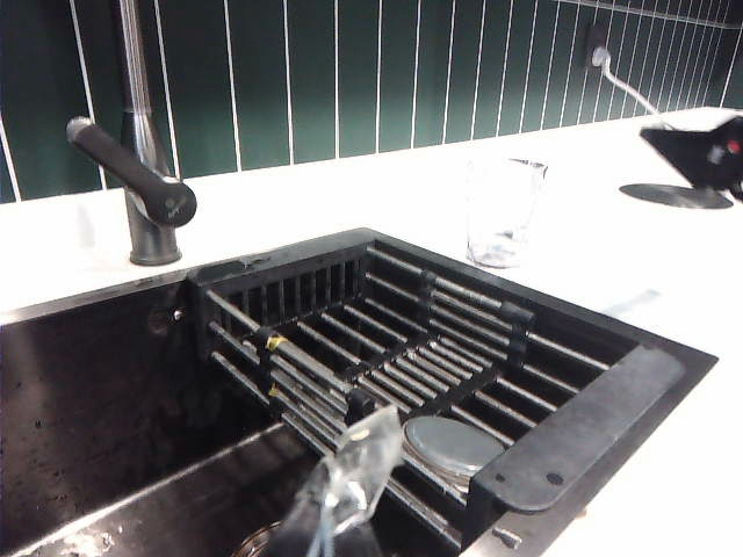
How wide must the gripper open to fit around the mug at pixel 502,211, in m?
Around 0.066 meters.

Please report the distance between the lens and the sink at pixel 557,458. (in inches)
Around 11.0 inches.

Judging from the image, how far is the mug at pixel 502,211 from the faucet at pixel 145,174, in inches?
Around 12.6 inches.

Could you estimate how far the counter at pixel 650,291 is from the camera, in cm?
Around 50.7 centimeters.

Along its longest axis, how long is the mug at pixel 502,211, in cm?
Around 11.1 centimeters.

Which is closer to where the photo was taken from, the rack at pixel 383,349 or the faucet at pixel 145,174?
The faucet.

